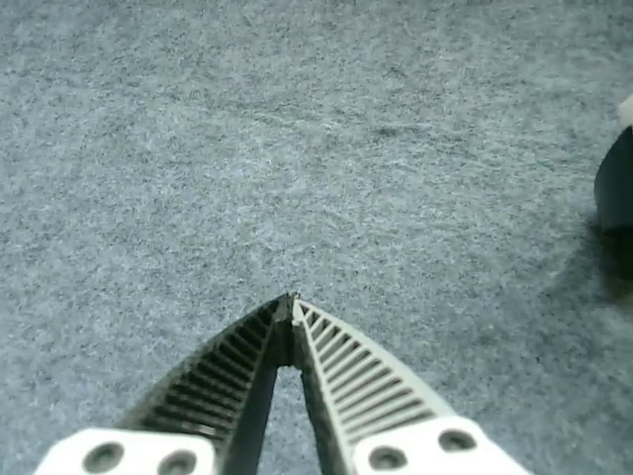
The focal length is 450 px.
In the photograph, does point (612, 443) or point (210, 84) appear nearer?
point (612, 443)

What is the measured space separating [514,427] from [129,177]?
0.190 meters

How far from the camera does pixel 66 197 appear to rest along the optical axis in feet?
0.692

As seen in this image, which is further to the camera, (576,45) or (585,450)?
(576,45)

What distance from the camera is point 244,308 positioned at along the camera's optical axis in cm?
18.1

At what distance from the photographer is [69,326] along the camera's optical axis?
18.8 cm

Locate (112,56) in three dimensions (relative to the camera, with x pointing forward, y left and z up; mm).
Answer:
(238, 108, 96)

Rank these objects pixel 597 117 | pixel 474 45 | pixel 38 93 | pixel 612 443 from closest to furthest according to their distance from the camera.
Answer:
pixel 612 443 < pixel 597 117 < pixel 474 45 < pixel 38 93

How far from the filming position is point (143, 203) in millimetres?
204

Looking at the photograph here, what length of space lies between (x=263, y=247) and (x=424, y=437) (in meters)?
0.123

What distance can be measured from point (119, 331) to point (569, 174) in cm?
19.4

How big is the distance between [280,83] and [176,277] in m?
0.104

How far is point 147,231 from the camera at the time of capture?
199 millimetres

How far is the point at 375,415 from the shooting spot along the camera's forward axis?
87 millimetres

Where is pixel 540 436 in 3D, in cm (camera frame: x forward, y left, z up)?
(15.1, -7.6, -6.7)

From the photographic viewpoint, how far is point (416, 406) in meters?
0.088

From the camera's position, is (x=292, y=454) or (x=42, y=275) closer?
(x=292, y=454)

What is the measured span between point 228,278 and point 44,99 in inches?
5.79

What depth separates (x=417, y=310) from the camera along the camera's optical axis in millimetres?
171

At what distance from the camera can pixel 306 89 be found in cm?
21.3

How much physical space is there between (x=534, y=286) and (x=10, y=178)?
0.242 metres

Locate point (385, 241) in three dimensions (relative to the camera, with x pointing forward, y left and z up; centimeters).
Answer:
(18.2, -2.8, -0.2)

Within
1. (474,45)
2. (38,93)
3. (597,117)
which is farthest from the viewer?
(38,93)
